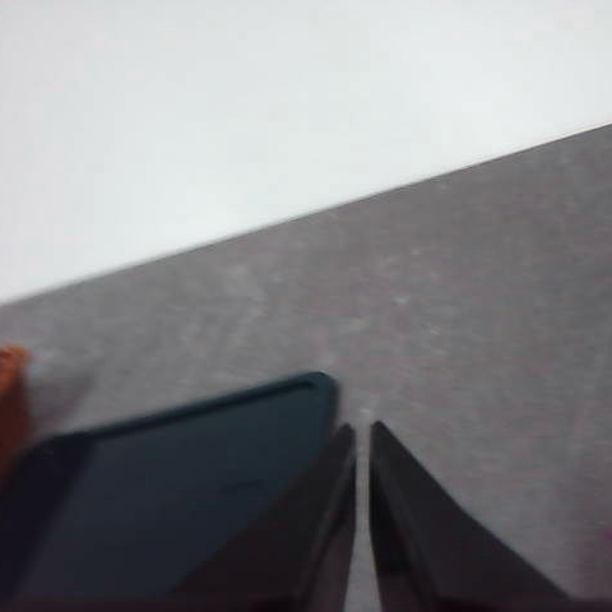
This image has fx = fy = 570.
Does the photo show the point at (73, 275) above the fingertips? yes
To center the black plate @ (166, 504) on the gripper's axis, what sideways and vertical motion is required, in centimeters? left: 12.1, then down: 17.5
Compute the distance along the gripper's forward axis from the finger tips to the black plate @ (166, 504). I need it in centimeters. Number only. 18.8
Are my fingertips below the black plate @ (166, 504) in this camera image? no
